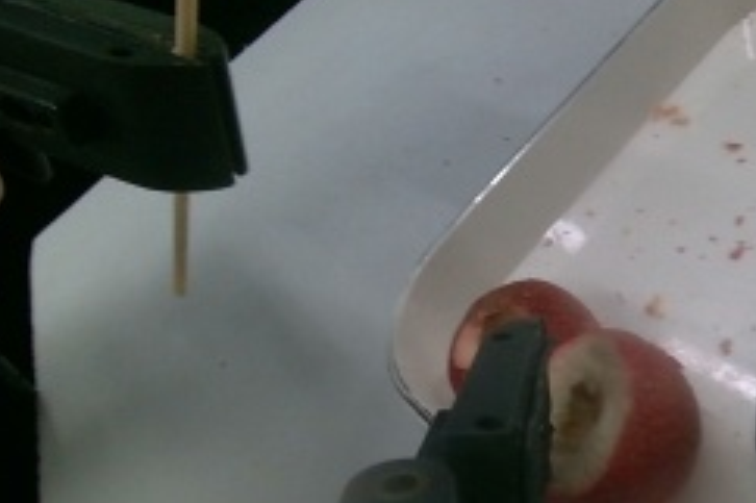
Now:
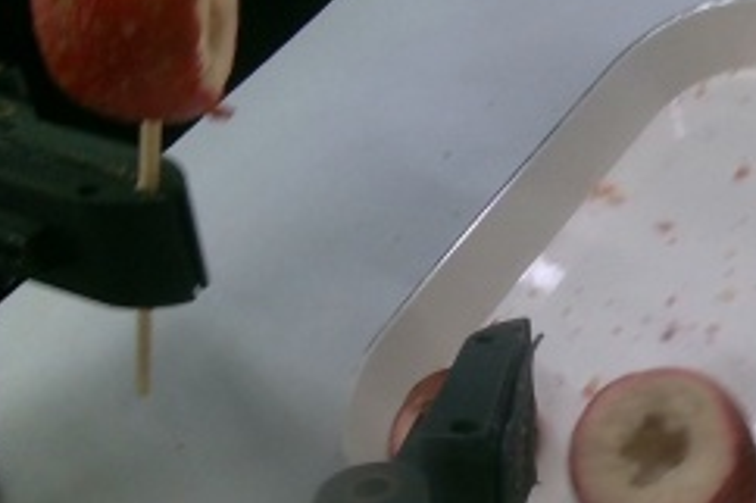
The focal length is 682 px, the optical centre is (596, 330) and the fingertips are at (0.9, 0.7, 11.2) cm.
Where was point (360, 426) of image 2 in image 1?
[412, 345]
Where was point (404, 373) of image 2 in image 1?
[458, 296]
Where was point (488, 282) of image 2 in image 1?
[541, 205]
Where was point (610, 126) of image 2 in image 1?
[676, 45]
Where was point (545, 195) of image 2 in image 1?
[605, 115]
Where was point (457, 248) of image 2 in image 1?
[505, 174]
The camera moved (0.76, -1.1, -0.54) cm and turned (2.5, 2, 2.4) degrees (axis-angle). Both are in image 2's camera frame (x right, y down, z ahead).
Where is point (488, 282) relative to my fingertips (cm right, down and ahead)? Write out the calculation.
Match in image 1: (541, 205)
Lens distortion: small
Corrected for the turn = (541, 205) rotated by (-2.5, -2, -2.4) degrees = (513, 238)
Parallax in y = 238 - 282 = -44 px
Pixels from centre = 238 - 330 = -92 px
Depth = (focal length * move down - pixels from centre * move ahead) / parallax = (682 * (-1.1) - (-92) * (-0.54)) / (-44) = (-750.2 - 49.68) / (-44) = -799.88 / (-44) = 18.2 cm
Right of the camera = (x - centre x) * depth / focal length = (488 - 596) * 18.2 / 682 = -2.9 cm
Down from the camera = (y - centre y) * depth / focal length = (282 - 330) * 18.2 / 682 = -1.3 cm
From the fingertips = (right, down, depth) - fingertips = (-2.9, -1.3, 18.2) - (0.9, 0.7, 11.2) = (-3.8, -2.0, 7.0) cm
Would the fingertips close on that exact spot? no
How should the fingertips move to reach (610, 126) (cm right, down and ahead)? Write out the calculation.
Match in image 1: (676, 45)
Lens distortion: small
Corrected for the turn = (676, 45) rotated by (-2.5, -2, -2.4) degrees = (640, 78)
Parallax in y = 78 - 126 = -48 px
Pixels from centre = 78 - 330 = -252 px
Depth = (focal length * move down - pixels from centre * move ahead) / parallax = (682 * (-1.1) - (-252) * (-0.54)) / (-48) = (-750.2 - 136.08) / (-48) = -886.28 / (-48) = 18.5 cm
Right of the camera = (x - centre x) * depth / focal length = (610 - 596) * 18.5 / 682 = 0.4 cm
Down from the camera = (y - centre y) * depth / focal length = (126 - 330) * 18.5 / 682 = -5.5 cm
From the fingertips = (right, down, depth) - fingertips = (0.4, -5.5, 18.5) - (0.9, 0.7, 11.2) = (-0.5, -6.2, 7.3) cm
Would the fingertips close on that exact spot? no
